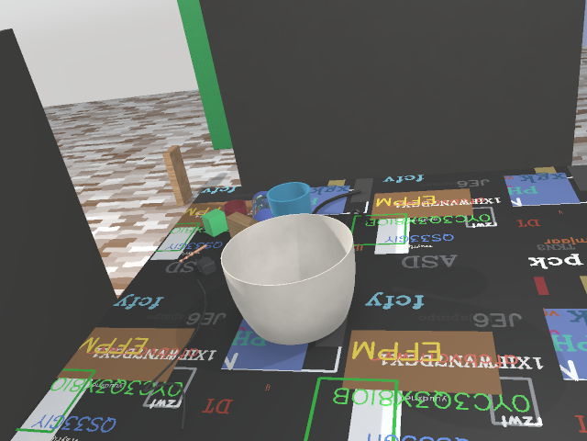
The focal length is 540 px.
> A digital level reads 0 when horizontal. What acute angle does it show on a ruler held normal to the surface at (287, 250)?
approximately 9 deg
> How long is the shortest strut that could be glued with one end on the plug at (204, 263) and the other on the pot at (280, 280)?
approximately 107 mm
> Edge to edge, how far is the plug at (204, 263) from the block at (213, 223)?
approximately 80 mm
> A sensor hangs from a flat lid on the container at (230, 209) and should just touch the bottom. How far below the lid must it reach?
approximately 17 mm
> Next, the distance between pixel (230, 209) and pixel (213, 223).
approximately 88 mm
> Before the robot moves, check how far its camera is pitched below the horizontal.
approximately 28 deg
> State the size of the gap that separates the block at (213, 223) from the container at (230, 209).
approximately 19 mm
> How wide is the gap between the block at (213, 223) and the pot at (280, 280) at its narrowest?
approximately 205 mm
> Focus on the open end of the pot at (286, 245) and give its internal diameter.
approximately 166 mm
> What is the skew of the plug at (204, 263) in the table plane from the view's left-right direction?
approximately 58 deg
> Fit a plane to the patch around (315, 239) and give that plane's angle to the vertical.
approximately 5 deg
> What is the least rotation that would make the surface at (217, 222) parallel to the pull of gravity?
approximately 0 deg
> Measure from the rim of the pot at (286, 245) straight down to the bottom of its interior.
approximately 100 mm
